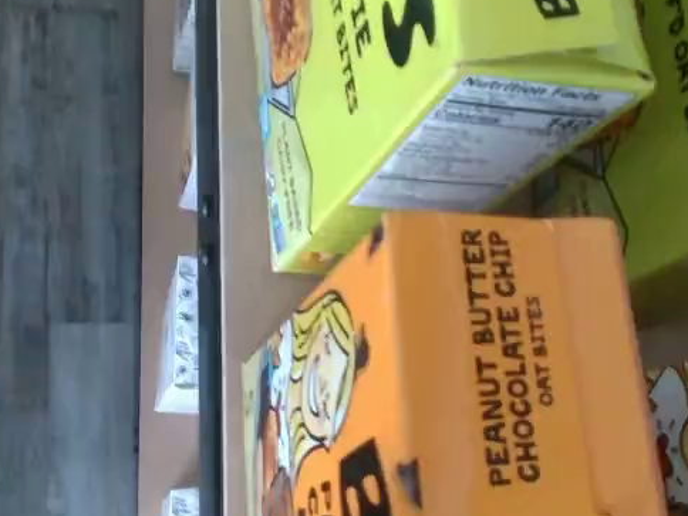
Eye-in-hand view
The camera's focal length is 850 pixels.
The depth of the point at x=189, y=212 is 39.4 in.
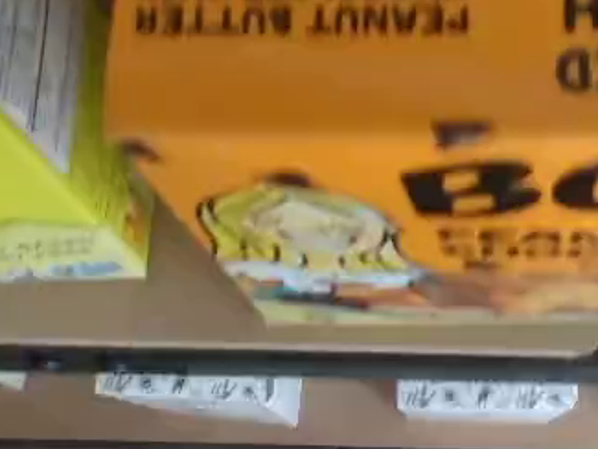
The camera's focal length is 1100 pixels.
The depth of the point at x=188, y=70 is 6.2 in.
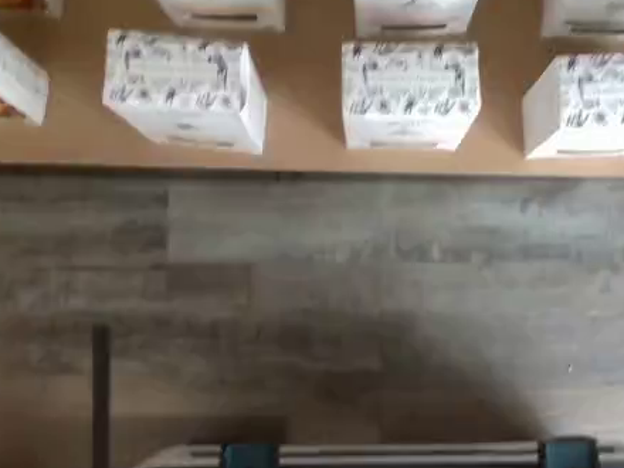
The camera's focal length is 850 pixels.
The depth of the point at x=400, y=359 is 38.9 in.
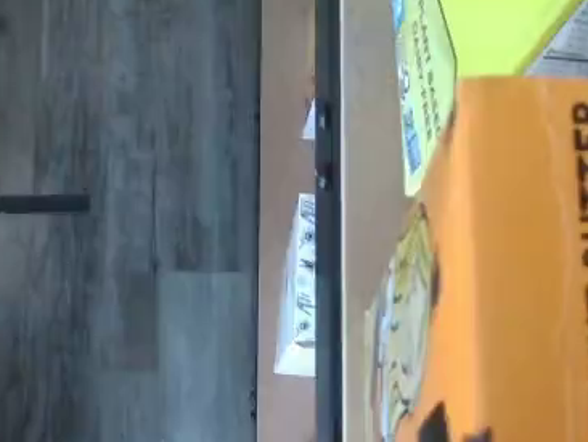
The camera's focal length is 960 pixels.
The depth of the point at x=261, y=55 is 43.3 in.
